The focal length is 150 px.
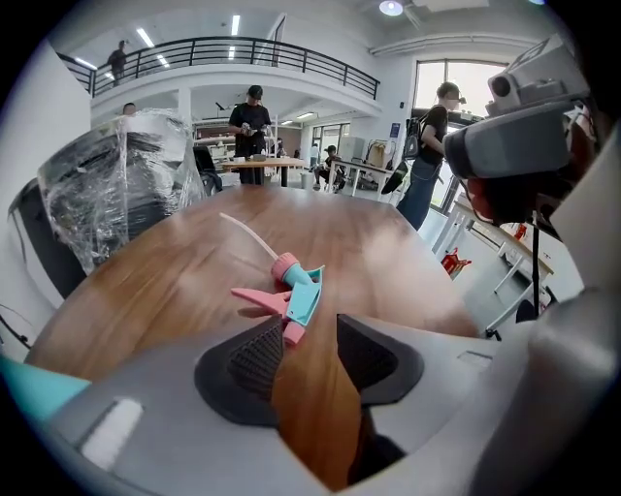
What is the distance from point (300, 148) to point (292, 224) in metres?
5.285

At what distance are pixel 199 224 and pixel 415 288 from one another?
39.2 cm

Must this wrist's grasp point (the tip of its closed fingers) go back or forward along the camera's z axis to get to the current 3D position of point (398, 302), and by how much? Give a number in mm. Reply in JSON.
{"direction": "forward", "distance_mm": 43}

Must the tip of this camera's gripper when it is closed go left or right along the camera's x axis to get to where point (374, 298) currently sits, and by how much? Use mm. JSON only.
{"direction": "right", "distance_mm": 67}

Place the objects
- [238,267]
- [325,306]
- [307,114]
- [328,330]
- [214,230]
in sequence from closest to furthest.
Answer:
[328,330], [325,306], [238,267], [214,230], [307,114]

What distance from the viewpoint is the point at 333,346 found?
0.111m

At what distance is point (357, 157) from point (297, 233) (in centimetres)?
472.4

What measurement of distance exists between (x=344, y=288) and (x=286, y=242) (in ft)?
0.378

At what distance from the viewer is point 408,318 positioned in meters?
0.136

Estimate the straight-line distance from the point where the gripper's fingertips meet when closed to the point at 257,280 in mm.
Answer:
88

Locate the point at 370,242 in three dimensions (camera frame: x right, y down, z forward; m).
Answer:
(0.109, -0.002, 0.255)

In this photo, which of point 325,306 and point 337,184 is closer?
point 325,306

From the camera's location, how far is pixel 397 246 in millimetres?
254

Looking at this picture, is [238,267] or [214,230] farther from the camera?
[214,230]

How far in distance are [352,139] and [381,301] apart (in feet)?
16.295

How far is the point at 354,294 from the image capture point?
6.30 inches

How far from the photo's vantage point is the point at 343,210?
1.224ft

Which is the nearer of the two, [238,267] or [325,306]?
[325,306]

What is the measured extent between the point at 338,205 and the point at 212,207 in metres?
0.336

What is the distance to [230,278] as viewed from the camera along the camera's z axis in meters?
0.160

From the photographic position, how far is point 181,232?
227mm

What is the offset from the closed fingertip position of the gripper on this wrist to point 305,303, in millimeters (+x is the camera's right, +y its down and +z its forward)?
(-12, 2, 20)

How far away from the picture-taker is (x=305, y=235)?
0.253m

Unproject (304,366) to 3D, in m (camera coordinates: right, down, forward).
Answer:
(-0.004, 0.097, 0.095)

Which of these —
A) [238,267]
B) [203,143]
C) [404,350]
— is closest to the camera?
[404,350]

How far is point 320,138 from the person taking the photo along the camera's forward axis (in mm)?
4222

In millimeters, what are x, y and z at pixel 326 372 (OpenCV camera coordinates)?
(13, 101, 93)
